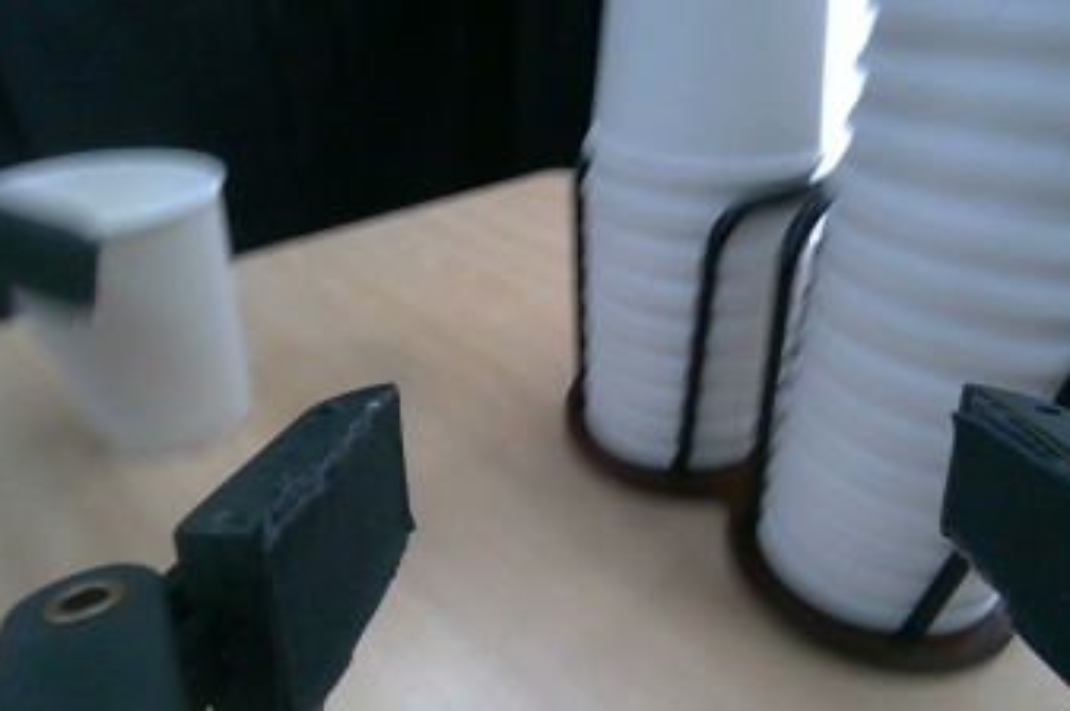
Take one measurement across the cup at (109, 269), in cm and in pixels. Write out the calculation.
Real span ≈ 12.5 cm
Edges: (96, 154), (131, 448)
Span in pixels = √((131 - 96)² + (448 - 154)²) = 296 px
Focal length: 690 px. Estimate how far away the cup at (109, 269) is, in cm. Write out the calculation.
Distance from the camera = focal length · real span / span in pixels = 690 · 12.5 / 296 = 29.1 cm
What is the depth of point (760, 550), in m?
0.248
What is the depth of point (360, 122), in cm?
119.2
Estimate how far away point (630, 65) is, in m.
0.217
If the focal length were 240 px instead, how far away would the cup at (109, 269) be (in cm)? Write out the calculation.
Distance from the camera = focal length · real span / span in pixels = 240 · 12.5 / 296 = 10.1 cm
